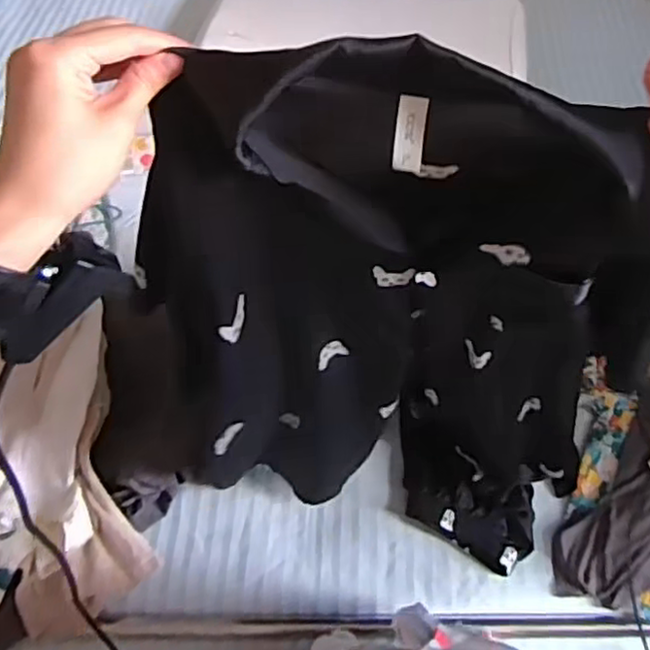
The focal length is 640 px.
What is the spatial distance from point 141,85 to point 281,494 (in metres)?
0.709

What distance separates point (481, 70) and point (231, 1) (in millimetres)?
1139

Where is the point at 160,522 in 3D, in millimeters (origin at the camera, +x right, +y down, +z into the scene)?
(-200, 233, 955)

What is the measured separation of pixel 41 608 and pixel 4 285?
68.8 cm

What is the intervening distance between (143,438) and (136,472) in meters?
0.039

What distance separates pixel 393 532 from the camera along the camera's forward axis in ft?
3.032

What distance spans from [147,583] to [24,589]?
0.135 meters

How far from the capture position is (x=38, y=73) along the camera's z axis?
310mm

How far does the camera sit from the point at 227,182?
0.425 meters

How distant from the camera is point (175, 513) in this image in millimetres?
961

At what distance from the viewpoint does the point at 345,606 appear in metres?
0.899

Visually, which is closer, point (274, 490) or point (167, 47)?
point (167, 47)

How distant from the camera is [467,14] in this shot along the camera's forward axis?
1.116 metres

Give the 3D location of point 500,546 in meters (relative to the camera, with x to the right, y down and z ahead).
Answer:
(0.235, 0.268, 0.889)

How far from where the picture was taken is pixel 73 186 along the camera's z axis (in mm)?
326

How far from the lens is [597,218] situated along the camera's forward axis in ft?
1.464

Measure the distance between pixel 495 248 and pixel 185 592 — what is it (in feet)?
2.166

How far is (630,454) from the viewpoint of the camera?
918 millimetres

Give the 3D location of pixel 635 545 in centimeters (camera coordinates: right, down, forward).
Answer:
(40.5, 26.9, 86.1)
